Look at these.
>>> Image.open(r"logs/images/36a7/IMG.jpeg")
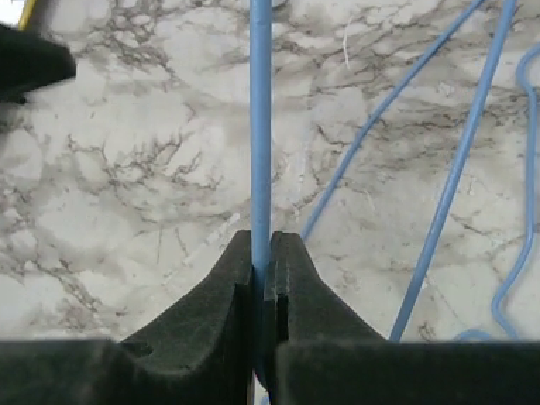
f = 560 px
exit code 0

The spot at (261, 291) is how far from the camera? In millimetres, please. 109 mm
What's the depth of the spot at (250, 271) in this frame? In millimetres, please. 114 mm
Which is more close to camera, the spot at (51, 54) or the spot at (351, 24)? The spot at (51, 54)
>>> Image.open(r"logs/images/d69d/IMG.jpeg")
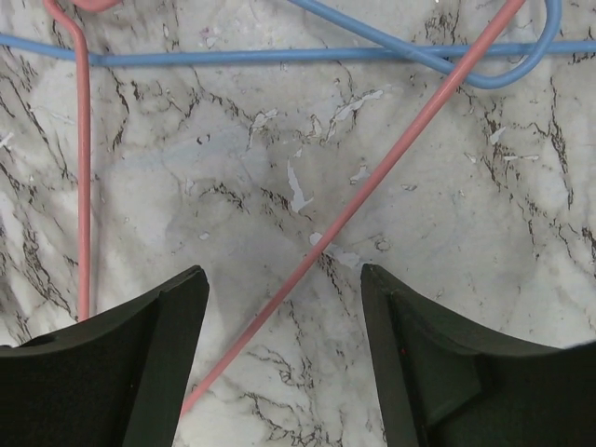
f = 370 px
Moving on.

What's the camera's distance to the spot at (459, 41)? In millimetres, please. 124 mm
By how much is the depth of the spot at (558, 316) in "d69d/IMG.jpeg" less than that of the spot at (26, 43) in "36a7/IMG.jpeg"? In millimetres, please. 47 mm
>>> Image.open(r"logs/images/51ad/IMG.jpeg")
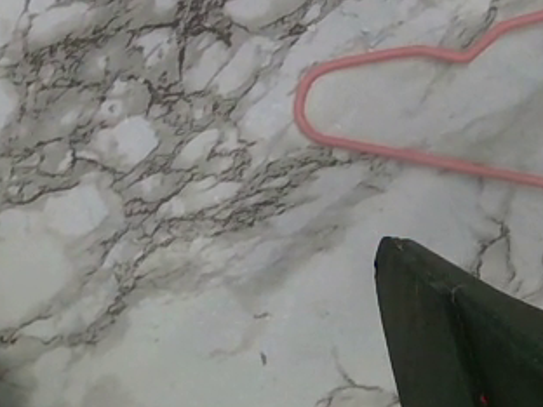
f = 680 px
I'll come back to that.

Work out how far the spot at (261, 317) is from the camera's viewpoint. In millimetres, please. 315 mm
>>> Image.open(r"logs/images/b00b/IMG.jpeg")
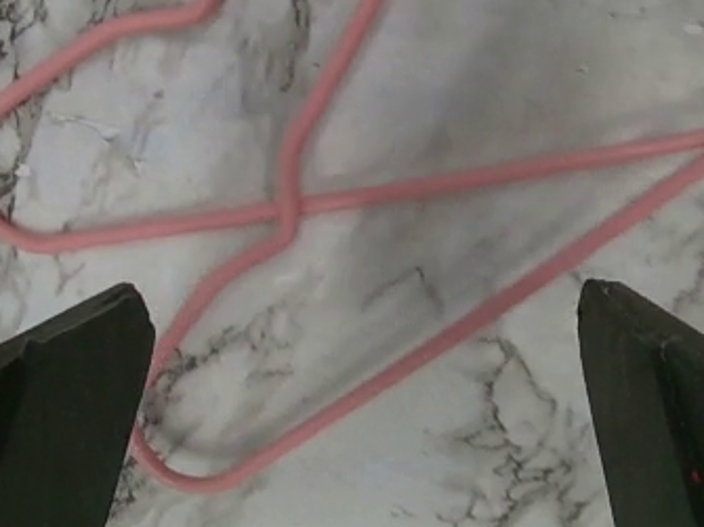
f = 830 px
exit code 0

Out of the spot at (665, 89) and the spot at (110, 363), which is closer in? The spot at (110, 363)
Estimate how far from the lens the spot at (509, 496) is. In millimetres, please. 213 mm
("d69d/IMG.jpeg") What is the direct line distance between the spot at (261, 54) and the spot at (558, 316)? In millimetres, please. 156 mm
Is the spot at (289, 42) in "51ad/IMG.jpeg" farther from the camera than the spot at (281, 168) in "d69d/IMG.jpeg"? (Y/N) Y
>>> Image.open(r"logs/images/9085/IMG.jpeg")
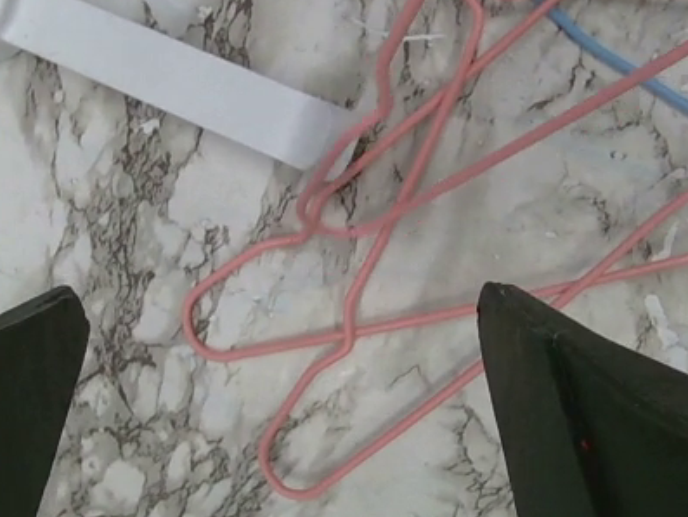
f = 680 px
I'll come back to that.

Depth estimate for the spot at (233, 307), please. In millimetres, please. 307 mm
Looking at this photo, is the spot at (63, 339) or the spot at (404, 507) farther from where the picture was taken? The spot at (404, 507)
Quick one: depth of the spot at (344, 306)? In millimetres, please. 286 mm
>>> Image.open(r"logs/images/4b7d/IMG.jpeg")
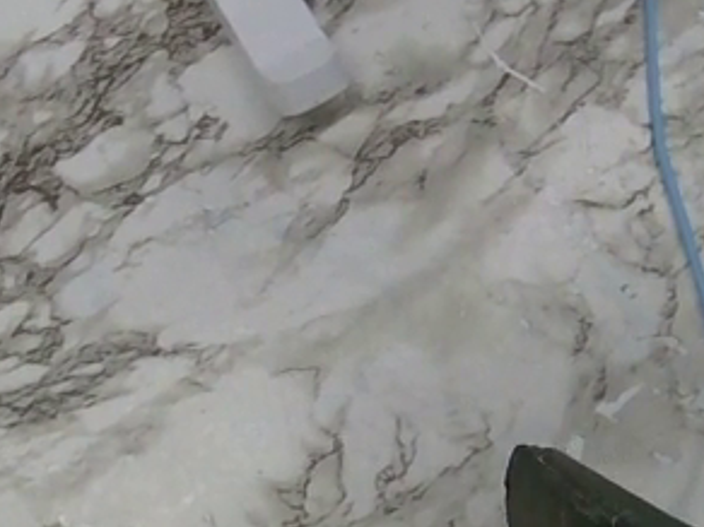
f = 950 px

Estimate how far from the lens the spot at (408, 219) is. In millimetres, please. 368 mm
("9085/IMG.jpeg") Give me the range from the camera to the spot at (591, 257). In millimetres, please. 281 mm
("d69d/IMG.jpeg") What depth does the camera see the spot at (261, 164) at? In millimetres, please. 144 mm
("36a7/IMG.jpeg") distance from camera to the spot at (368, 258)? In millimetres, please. 359 mm
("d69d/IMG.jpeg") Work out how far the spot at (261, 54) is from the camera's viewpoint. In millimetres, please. 130 mm
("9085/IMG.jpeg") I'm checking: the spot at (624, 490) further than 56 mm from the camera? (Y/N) Y
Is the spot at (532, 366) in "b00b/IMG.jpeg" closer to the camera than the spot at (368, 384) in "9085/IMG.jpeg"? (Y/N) Y
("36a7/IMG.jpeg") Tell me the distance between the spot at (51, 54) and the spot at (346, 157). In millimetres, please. 220 mm
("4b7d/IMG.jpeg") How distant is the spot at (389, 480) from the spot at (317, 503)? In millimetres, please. 28 mm
